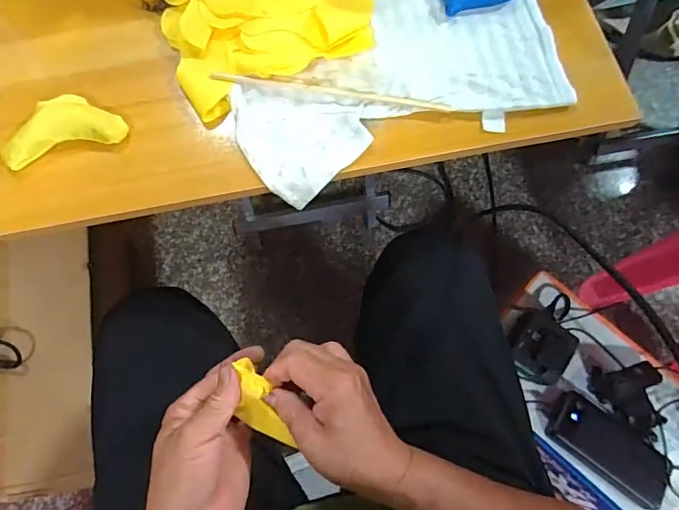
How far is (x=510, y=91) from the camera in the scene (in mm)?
463

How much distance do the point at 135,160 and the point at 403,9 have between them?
309mm

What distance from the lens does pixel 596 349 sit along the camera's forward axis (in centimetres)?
67.9

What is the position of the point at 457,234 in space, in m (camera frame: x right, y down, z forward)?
(0.236, -0.042, 0.973)

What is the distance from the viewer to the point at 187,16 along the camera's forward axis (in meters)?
0.458

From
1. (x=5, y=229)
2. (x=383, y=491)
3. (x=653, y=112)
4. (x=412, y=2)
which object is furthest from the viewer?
(x=653, y=112)

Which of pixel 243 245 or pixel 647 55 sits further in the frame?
pixel 647 55

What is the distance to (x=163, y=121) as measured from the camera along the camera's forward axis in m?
0.443

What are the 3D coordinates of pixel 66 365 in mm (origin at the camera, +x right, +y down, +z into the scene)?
(-403, 162, 691)

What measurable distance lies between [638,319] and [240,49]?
837 millimetres

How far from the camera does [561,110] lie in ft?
1.524

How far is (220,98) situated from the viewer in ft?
1.465

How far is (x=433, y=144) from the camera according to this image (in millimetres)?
456

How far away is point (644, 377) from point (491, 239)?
0.370 metres

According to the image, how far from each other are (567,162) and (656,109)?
0.284m

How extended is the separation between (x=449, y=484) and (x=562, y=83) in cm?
37.4

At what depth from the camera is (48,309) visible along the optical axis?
0.697 m

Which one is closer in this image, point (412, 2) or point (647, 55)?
point (412, 2)

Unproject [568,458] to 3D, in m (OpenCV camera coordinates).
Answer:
(0.301, 0.268, 0.649)

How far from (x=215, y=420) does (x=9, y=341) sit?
53.8cm

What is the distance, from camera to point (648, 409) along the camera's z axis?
2.159 ft

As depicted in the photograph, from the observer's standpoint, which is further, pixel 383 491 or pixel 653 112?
pixel 653 112

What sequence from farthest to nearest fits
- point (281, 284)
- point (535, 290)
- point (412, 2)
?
point (281, 284) → point (535, 290) → point (412, 2)
